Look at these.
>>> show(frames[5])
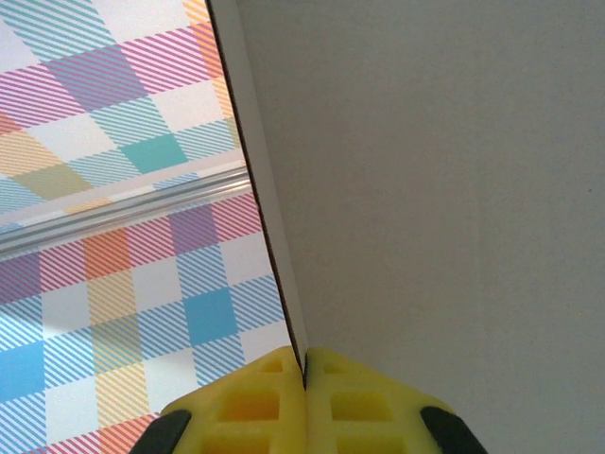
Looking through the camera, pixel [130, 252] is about 719 mm away.
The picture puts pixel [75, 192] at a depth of 660 mm.
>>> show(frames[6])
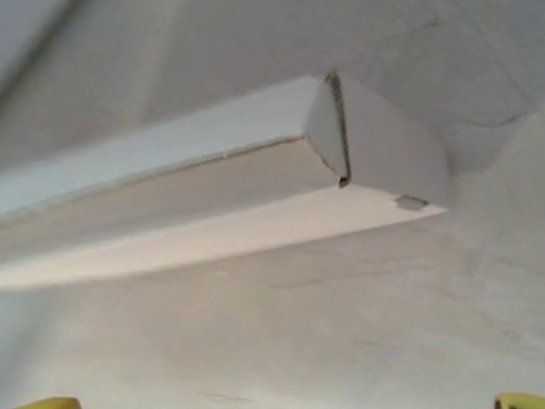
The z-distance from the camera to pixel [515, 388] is 241 mm.
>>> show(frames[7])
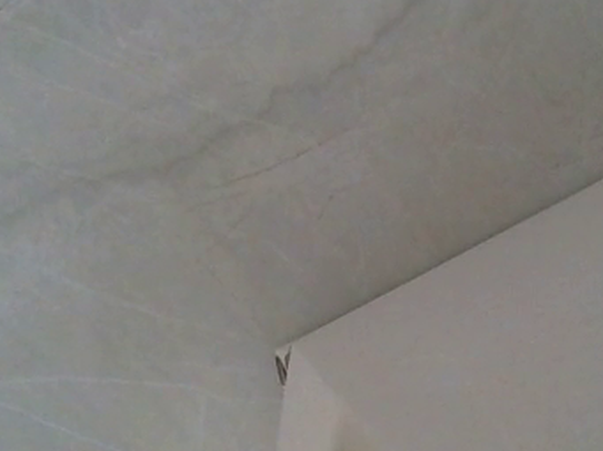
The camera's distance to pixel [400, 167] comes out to 201 mm.
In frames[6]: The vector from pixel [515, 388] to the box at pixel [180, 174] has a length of 188 mm.
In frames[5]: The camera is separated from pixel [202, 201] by 748 mm.
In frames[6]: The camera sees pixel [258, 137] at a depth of 122 mm.
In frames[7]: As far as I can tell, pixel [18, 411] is 189 mm from the camera.
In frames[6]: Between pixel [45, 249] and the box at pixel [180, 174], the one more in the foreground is the box at pixel [180, 174].
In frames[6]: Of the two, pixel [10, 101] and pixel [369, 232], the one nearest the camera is pixel [369, 232].
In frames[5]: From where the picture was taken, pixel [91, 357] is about 655 mm away.
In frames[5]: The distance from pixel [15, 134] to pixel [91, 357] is 389 mm.
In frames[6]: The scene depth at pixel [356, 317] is 271 mm.
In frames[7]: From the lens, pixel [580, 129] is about 210 mm away.
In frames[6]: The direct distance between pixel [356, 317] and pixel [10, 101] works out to 261 mm.
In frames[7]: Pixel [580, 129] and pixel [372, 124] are 67 mm apart.
